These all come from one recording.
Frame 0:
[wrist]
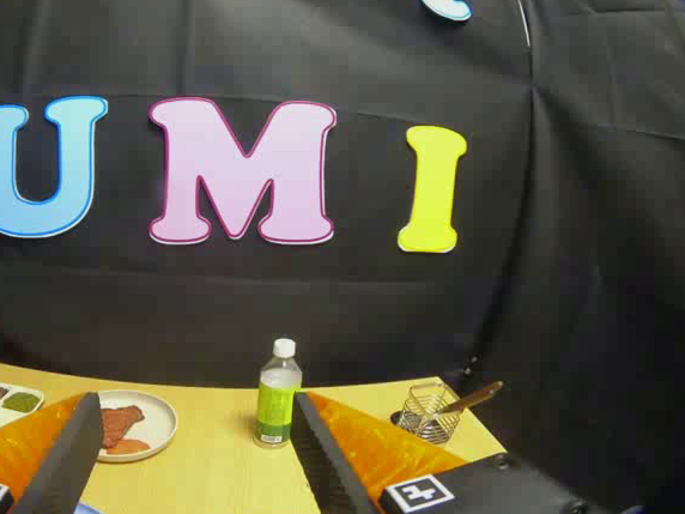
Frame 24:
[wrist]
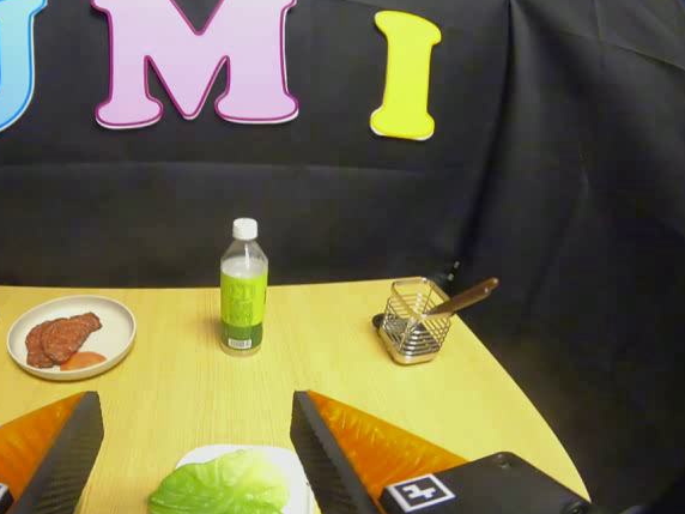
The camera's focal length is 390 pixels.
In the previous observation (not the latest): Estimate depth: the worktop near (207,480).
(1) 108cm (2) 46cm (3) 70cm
(2)
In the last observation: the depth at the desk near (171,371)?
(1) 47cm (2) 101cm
(1)
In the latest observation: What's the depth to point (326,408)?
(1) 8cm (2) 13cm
(2)
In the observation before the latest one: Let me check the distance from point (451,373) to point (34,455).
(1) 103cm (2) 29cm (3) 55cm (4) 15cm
(1)
